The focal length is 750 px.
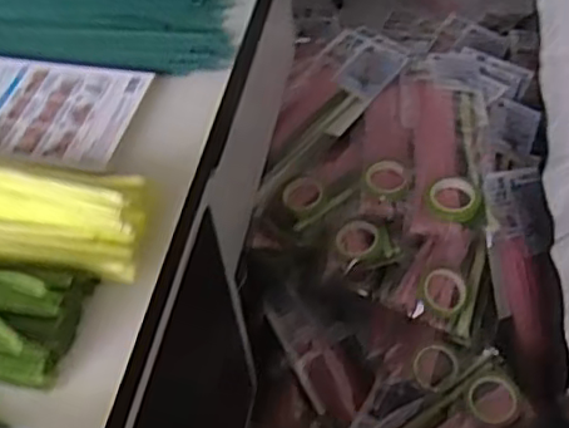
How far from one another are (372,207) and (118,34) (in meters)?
0.373

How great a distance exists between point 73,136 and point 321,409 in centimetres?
52.7

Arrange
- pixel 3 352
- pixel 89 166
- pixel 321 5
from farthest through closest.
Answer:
pixel 321 5 → pixel 89 166 → pixel 3 352

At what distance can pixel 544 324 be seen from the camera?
906mm

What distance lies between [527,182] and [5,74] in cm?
61.2

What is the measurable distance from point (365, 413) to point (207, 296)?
0.256 meters

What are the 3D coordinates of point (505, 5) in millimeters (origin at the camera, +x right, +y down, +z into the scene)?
(497, -467, 1623)

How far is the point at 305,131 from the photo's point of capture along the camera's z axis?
0.985 m

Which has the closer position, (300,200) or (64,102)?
(64,102)

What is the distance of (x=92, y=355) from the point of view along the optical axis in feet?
1.568

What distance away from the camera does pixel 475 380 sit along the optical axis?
81.5 cm

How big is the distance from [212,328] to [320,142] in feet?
0.962

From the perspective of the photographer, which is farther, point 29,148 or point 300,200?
point 300,200

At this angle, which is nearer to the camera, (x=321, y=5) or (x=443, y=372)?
(x=443, y=372)

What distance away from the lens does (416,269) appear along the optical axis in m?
0.872

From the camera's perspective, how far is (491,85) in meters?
1.044

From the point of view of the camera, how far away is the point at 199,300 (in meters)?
1.009

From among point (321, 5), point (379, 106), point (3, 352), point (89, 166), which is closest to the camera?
point (3, 352)

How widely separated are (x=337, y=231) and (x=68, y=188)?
18.22 inches

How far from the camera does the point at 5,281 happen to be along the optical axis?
18.06 inches

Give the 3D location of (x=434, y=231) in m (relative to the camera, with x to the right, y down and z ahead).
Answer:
(0.165, 0.019, 0.815)

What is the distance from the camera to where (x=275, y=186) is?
3.115ft

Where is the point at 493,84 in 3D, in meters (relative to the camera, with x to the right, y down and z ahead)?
(0.299, -0.185, 1.046)
